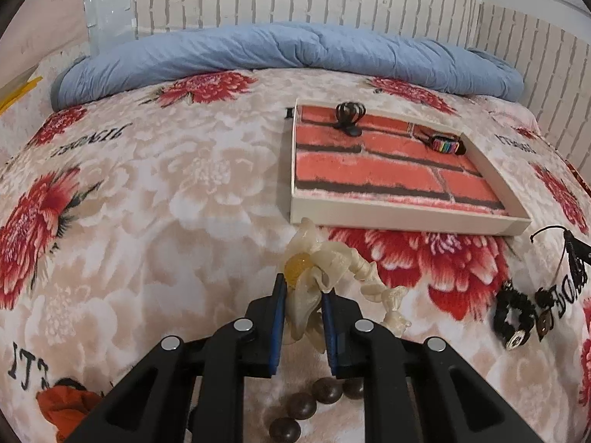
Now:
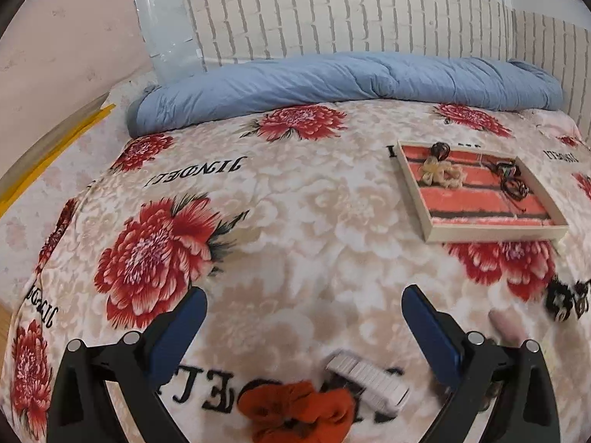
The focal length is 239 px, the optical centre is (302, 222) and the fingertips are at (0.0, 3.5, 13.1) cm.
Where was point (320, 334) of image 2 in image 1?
[120, 336]
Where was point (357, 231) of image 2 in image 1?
[195, 201]
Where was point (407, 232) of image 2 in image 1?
[268, 205]
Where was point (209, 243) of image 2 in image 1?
[60, 217]
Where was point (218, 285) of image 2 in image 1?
[52, 263]
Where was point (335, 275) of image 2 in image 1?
[147, 259]
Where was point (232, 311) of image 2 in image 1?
[53, 294]
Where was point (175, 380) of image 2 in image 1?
[19, 364]
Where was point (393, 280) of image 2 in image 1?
[227, 273]
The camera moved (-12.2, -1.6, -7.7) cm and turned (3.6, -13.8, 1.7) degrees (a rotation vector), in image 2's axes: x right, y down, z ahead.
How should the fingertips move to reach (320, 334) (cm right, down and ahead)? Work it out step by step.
Match in image 1: (120, 336)
Lens distortion: too large to triangulate
Estimated depth: about 22.6 cm
Right of the camera: about 1.8 cm
Down from the camera: about 11.6 cm
Offset = (right, down, depth) - fingertips = (1.8, 11.6, 22.6) - (0.0, 3.5, 13.1) = (1.8, 8.1, 9.5) cm
Would closing now pinch that exact spot? no
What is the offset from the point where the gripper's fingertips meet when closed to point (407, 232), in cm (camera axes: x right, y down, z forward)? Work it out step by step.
Match in image 1: (268, 205)
Lens distortion: too large to triangulate
Estimated depth: about 30.8 cm
Right of the camera: about 14.6 cm
Down from the camera: about 1.4 cm
Offset = (right, down, depth) - fingertips = (14.6, 1.4, 30.8) - (0.0, 3.5, 13.1) = (14.6, -2.1, 17.7) cm
Would closing now pinch that exact spot? no
